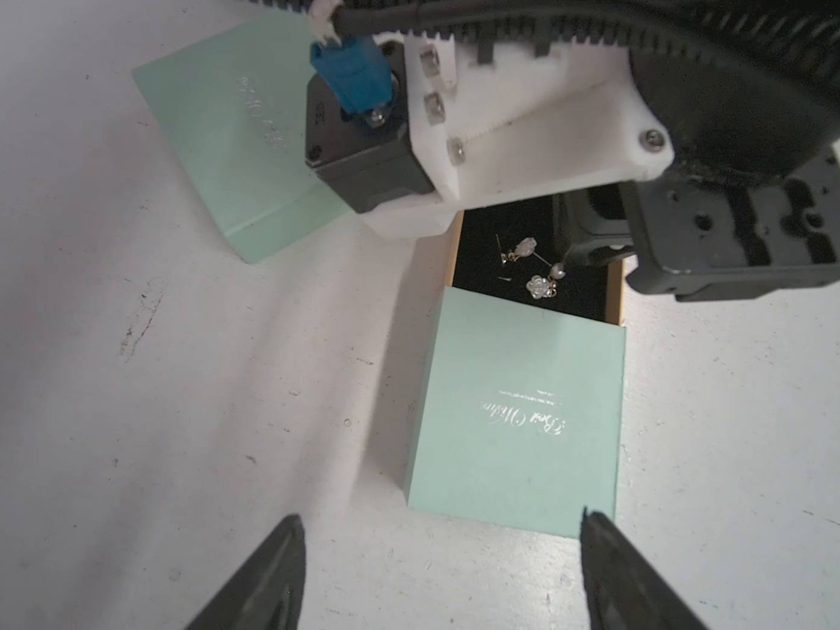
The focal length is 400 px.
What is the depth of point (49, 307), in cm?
19.0
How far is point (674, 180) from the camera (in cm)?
10.1
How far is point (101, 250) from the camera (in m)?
0.198
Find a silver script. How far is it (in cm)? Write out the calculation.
Position in the image: (521, 417)
Opposite edges: (486, 411), (564, 426)
Apparent size = √((564 - 486)² + (426 - 411)²) = 79 px
Physical size ≈ 3.6 cm
Distance from the camera = focal length · physical size / apparent size = 400 · 3.6 / 79 = 18.2 cm
